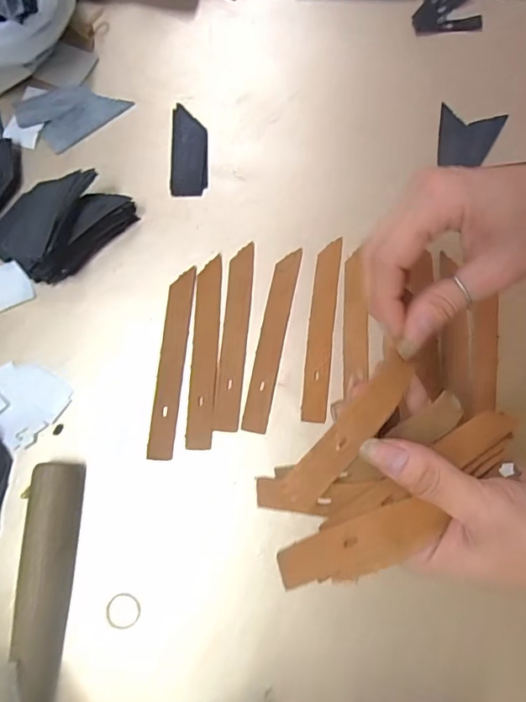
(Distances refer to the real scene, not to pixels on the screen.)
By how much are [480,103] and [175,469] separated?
336 mm

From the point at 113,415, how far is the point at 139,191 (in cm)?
15.6

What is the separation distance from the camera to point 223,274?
1.106ft

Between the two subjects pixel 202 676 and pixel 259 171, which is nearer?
pixel 202 676

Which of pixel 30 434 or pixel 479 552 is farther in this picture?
pixel 30 434

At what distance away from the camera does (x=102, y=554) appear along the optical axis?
0.317 m

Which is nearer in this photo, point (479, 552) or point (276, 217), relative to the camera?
point (479, 552)

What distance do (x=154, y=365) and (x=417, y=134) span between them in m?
0.251

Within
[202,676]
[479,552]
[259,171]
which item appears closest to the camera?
[479,552]

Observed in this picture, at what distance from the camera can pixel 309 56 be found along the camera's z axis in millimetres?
356

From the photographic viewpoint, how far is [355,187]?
33.6 cm

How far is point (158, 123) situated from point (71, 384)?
0.196m

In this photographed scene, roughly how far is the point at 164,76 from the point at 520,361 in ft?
1.087

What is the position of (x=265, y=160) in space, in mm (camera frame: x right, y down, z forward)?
(5, -139, 347)

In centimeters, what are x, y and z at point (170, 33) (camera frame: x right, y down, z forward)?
(-6.8, -24.6, 37.2)

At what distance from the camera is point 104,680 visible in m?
0.309

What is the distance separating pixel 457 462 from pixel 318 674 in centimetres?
16.6

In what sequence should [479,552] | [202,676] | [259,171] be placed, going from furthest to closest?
[259,171]
[202,676]
[479,552]

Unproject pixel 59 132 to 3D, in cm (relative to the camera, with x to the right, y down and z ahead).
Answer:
(-14.4, -16.1, 36.4)

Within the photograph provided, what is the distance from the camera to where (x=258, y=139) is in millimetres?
351

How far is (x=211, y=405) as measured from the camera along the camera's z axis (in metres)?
0.324

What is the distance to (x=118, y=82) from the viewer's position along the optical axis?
1.194 ft

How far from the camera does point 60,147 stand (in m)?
0.363
